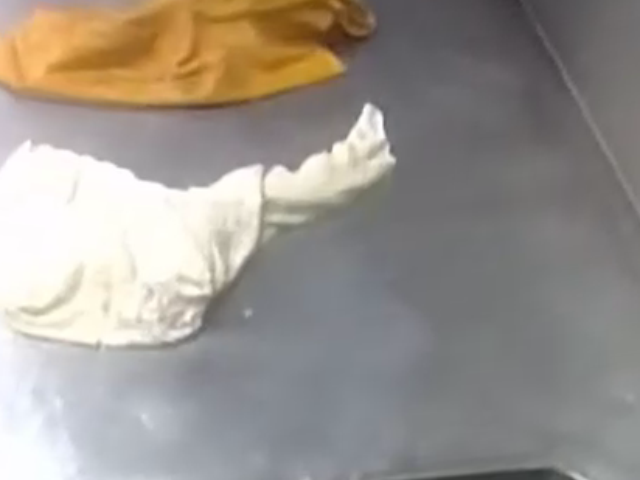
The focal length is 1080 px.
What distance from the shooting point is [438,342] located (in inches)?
23.81

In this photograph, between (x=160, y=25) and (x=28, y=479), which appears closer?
(x=28, y=479)

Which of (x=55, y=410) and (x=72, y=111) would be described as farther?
(x=72, y=111)

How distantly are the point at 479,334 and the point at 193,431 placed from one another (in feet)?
0.556

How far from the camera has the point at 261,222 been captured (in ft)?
2.124

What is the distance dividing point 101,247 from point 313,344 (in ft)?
0.416

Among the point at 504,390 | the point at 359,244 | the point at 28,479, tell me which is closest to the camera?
the point at 28,479

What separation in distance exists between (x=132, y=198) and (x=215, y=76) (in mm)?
136

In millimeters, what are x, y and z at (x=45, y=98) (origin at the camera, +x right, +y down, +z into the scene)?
(-183, -94, 708)

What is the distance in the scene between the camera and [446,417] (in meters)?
0.574

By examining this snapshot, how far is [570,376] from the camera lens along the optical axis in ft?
1.976

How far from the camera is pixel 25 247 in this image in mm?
610

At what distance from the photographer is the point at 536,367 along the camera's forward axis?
23.77 inches

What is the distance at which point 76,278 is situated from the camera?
1.897 ft

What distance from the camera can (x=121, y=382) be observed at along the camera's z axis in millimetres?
570

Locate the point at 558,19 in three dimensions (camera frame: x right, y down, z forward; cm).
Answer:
(18.7, -17.3, 84.8)

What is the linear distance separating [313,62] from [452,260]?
0.194m

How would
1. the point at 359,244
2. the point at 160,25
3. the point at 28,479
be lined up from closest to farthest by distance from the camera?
1. the point at 28,479
2. the point at 359,244
3. the point at 160,25

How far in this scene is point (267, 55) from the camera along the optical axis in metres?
0.755

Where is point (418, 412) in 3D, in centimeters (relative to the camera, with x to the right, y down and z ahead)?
(5.1, 8.9, 57.2)

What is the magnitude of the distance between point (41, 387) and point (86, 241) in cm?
8.8

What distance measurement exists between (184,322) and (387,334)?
0.111 metres
